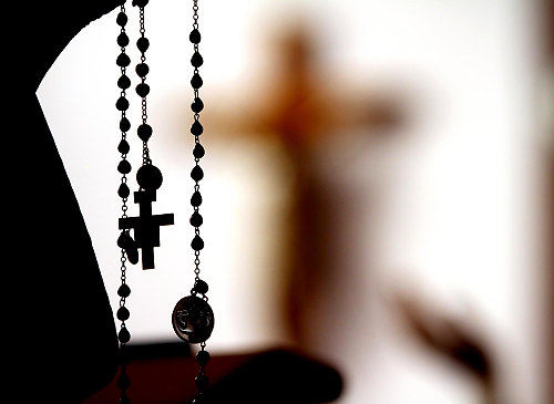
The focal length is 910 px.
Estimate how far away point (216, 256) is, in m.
0.552
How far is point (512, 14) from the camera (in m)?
0.535
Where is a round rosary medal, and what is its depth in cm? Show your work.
Position in the image: (193, 320)
Endpoints: (187, 296), (197, 342)
Span in pixels = √((197 - 187)² + (342 - 296)²) = 47 px
True span ≈ 2.4 cm
Distance = focal length × true span / span in pixels = 910 × 2.4 / 47 = 46.5 cm
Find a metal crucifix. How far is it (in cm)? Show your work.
Position in the image: (146, 226)
Endpoints: (145, 190), (147, 268)
Span in pixels = √((147 - 145)² + (268 - 190)²) = 78 px
True span ≈ 3.8 cm
Distance = focal length × true span / span in pixels = 910 × 3.8 / 78 = 44.3 cm
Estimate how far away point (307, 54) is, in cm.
55.0
